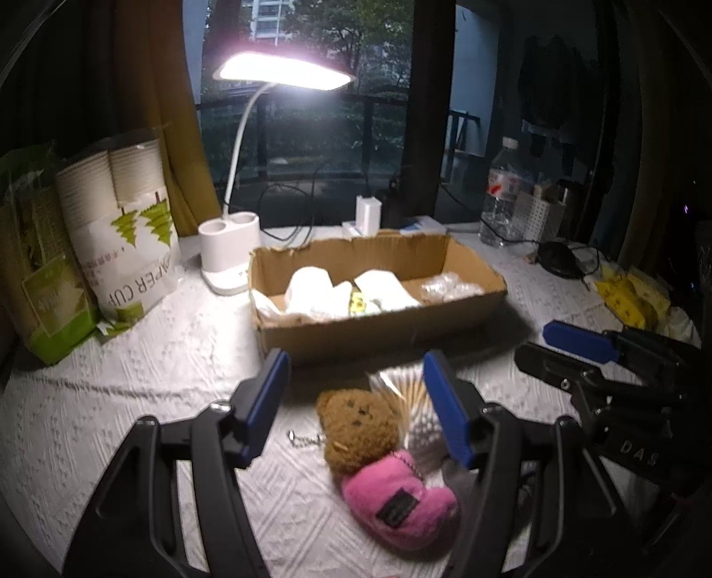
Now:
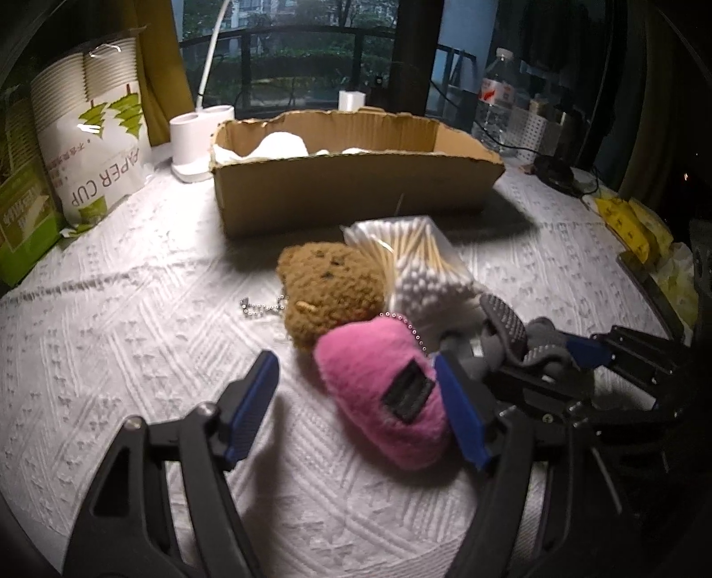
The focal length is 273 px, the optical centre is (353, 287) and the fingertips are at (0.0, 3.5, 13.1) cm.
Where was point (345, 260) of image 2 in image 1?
[369, 409]
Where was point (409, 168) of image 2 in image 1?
[422, 315]
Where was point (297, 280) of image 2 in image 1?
[333, 425]
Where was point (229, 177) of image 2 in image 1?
[273, 334]
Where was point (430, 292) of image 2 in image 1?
[435, 432]
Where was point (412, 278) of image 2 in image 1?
[422, 422]
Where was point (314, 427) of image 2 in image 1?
[349, 525]
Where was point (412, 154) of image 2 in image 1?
[425, 305]
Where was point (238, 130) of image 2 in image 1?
[268, 260]
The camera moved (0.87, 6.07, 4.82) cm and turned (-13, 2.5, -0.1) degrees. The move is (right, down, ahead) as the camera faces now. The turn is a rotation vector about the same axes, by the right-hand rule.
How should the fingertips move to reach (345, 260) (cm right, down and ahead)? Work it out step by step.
In image 1: (369, 409)
Lens distortion: too large to triangulate
Depth ~ 15.0 cm
Right of the camera = (x - centre x) * depth / focal length = (345 - 353) * 15.0 / 273 = -0.4 cm
Down from the camera = (y - centre y) * depth / focal length = (260 - 287) * 15.0 / 273 = -1.5 cm
Offset = (right, down, depth) - fingertips = (-0.4, -1.5, 15.0) - (0.0, 3.5, 13.1) = (-0.4, -5.0, 1.9) cm
Would closing now pinch that exact spot? no
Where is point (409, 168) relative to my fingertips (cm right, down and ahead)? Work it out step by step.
In image 1: (422, 315)
Lens distortion: too large to triangulate
Depth ~ 19.1 cm
Right of the camera ~ 4.2 cm
Down from the camera ~ -9.0 cm
Offset = (right, down, depth) - fingertips = (4.2, -9.0, 19.1) - (0.0, 3.5, 13.1) = (4.2, -12.5, 6.0) cm
Would closing now pinch that exact spot? no
